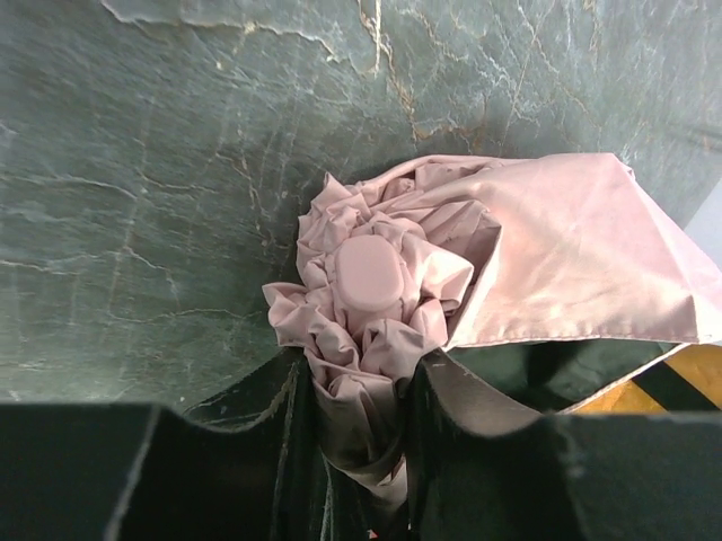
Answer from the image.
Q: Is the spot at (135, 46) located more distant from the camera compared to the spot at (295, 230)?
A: no
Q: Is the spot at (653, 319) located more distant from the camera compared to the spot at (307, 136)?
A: yes
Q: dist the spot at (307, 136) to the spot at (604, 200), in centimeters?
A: I get 10 centimetres.
